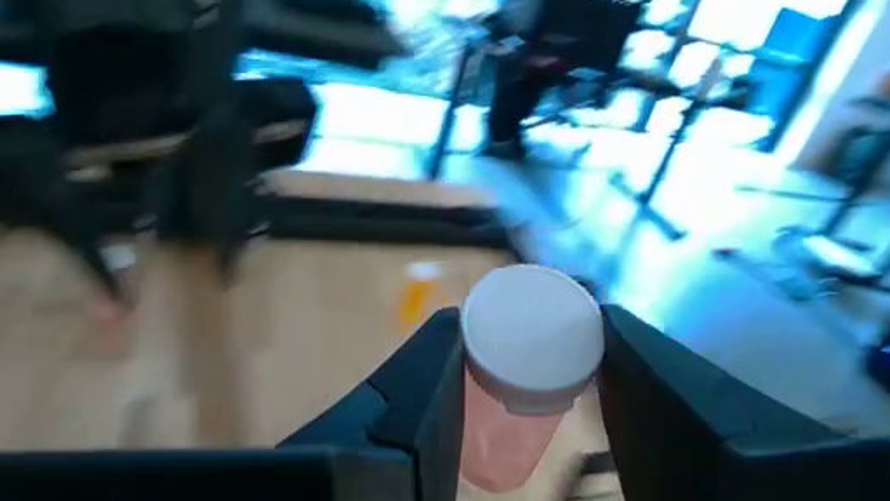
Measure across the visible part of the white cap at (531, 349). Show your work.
True size ≈ 2.7 cm
Edges: (531, 265), (531, 414)
Size in pixels = 414 − 265 = 149 px
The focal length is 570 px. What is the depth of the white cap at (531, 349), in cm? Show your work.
Depth = focal length × true size ÷ size in pixels = 570 × 2.7 ÷ 149 = 10.3 cm
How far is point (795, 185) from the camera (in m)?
4.227
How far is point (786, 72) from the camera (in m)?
3.994
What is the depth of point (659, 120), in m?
3.982
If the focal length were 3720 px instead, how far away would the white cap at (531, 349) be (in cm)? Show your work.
Depth = focal length × true size ÷ size in pixels = 3720 × 2.7 ÷ 149 = 67.4 cm
